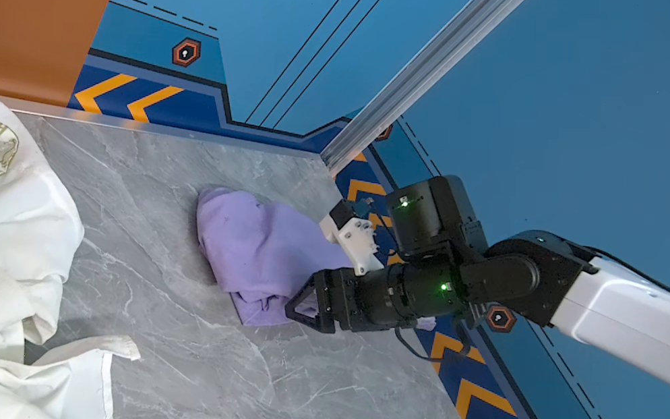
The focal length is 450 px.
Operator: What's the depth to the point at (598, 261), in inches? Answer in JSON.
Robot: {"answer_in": 18.0}
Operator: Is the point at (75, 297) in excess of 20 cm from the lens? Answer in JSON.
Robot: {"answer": true}
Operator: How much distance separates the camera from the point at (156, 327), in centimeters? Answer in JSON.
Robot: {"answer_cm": 46.5}
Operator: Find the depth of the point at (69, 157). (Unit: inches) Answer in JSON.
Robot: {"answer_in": 19.8}
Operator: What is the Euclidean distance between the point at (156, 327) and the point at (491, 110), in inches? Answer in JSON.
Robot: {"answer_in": 26.2}
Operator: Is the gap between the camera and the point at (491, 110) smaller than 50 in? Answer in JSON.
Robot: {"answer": true}
